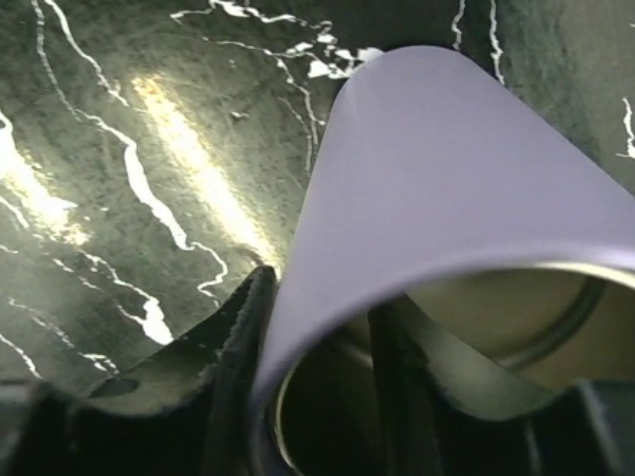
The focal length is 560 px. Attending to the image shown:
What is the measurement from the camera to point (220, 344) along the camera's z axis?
0.317ft

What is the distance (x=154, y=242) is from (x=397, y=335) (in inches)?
5.98

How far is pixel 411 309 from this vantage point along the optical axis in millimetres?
112

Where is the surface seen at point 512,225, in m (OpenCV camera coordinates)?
(0.030, -0.002, 0.086)

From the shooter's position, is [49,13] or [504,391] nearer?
[504,391]

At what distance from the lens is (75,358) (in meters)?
0.267

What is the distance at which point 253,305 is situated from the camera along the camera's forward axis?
119mm

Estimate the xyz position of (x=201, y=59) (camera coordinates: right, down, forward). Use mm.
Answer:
(-39, -60, 186)

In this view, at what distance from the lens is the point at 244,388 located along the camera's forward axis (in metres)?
0.102

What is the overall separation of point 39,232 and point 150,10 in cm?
10.4

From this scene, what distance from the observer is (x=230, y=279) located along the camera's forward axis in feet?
0.787

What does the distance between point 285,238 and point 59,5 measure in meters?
0.114

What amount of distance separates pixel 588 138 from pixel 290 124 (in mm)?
108

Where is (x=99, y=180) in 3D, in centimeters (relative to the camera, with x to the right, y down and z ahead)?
(-8.2, -2.2, 21.3)

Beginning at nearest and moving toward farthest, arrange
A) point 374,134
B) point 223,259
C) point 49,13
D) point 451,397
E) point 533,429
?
point 533,429
point 451,397
point 374,134
point 49,13
point 223,259

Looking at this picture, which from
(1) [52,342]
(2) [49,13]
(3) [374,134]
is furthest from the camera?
(1) [52,342]

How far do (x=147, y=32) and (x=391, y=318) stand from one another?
130 millimetres

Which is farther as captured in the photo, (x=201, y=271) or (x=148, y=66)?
(x=201, y=271)

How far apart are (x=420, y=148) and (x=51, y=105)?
14.1 centimetres

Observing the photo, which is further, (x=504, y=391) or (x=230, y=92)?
(x=230, y=92)

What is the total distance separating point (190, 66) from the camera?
18.8 cm

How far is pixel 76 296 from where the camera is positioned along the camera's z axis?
245 mm

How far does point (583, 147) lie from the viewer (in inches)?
8.01
